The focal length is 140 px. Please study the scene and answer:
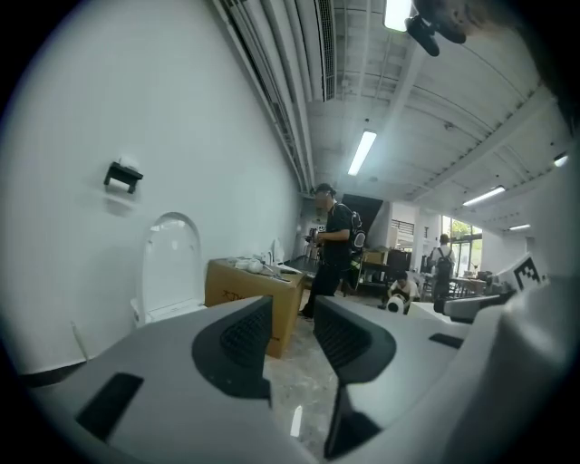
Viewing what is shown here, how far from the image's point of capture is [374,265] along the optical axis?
3225mm

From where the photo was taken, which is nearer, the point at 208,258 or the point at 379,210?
the point at 208,258

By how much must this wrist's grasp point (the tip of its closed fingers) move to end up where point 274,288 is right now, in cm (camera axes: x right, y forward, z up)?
(-13.8, 83.8, -36.7)

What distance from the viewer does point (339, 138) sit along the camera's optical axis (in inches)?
80.21

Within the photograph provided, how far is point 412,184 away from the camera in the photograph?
2.568 m

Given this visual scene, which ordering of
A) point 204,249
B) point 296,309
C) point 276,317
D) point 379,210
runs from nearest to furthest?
point 276,317 < point 204,249 < point 296,309 < point 379,210

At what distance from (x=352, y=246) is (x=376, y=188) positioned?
110.91 inches

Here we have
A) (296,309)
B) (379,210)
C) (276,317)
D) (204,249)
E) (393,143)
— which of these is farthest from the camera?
(379,210)

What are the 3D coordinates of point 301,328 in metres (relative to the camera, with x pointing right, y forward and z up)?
(0.106, 1.350, -1.102)

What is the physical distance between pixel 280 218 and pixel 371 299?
9.124 feet

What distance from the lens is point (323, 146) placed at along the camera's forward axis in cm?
232.5

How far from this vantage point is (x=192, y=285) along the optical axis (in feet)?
2.243

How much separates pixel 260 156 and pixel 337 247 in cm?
147.4

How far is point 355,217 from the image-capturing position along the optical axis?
1.343 m

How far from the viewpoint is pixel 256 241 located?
1.997 m

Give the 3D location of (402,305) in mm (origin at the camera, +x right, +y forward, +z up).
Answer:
(1662, 1564, -1124)

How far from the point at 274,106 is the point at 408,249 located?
4.746 metres

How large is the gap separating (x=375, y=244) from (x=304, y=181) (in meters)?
2.928

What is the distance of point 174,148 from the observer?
2.002 feet

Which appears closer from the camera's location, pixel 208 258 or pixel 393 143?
pixel 208 258

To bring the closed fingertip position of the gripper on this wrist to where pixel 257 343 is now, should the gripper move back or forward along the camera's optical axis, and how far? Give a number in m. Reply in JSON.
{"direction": "back", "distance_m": 0.023}

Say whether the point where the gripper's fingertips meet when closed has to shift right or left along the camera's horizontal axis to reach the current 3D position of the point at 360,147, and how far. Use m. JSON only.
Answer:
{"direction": "right", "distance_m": 1.021}

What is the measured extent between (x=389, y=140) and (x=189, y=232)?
2870 millimetres

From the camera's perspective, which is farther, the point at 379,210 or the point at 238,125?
the point at 379,210

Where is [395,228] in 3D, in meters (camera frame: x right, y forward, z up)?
(3.166, 3.599, 0.070)

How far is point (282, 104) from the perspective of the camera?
135.2cm

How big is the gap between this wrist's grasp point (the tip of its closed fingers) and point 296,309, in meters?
1.318
